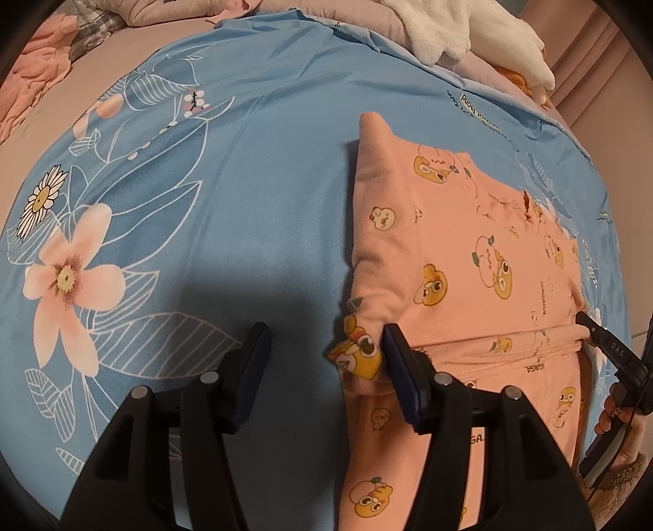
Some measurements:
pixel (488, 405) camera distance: 65 mm.
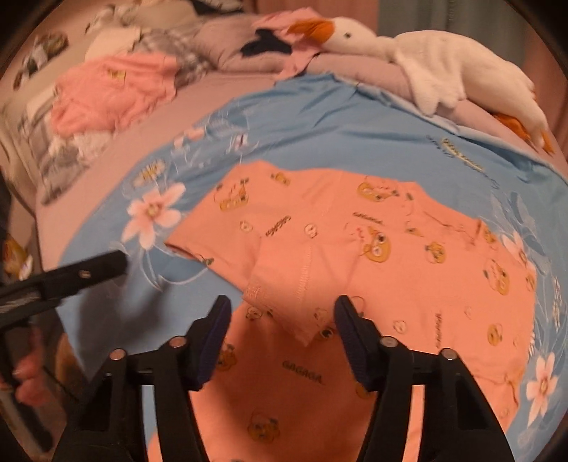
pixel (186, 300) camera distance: 182 mm.
